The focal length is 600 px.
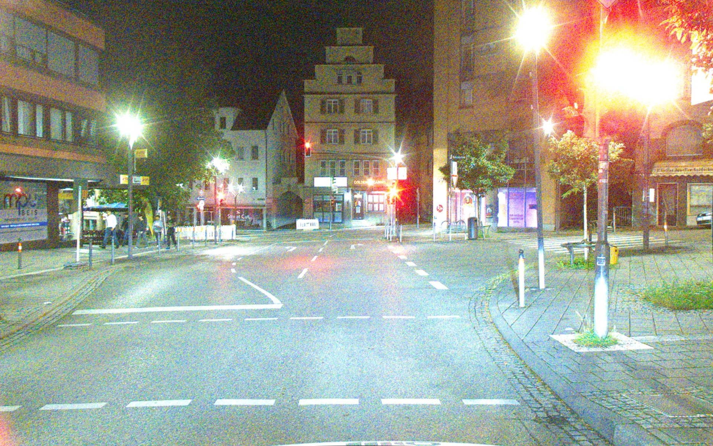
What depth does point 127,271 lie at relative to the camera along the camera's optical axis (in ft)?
62.1

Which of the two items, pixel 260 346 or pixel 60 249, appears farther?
pixel 60 249

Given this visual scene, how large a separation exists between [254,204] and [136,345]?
54.9m

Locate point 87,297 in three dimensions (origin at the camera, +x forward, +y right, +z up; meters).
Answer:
(12.34, -5.65, -1.54)

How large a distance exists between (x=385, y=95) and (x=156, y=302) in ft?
173

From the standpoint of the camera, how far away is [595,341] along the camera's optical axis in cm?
699

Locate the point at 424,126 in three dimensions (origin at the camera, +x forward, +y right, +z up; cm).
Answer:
(6842, 706, 1009)

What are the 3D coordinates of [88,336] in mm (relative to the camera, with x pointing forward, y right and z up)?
(8002, -3650, -1492)

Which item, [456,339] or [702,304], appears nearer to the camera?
[456,339]

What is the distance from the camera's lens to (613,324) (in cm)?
708

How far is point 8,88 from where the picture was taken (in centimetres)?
2340

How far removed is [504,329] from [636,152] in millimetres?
29458

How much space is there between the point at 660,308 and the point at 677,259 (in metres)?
7.63

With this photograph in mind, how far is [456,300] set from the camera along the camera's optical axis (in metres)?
10.8

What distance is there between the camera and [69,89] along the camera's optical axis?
27.3m

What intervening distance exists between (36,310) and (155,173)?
23540 millimetres

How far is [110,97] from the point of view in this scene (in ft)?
117

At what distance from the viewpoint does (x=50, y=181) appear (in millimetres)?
23071

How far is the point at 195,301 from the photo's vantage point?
11315 millimetres

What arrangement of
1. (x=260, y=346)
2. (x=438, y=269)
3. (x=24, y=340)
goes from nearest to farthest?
(x=260, y=346), (x=24, y=340), (x=438, y=269)

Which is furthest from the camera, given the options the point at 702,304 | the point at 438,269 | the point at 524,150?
the point at 524,150

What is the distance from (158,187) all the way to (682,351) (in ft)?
109

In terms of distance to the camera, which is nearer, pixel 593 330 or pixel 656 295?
pixel 593 330
